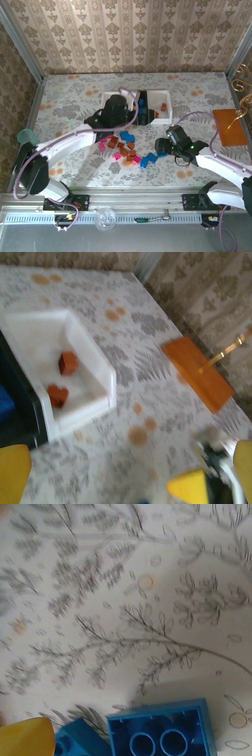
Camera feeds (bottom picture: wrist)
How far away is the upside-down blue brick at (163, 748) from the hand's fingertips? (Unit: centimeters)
3.5 cm

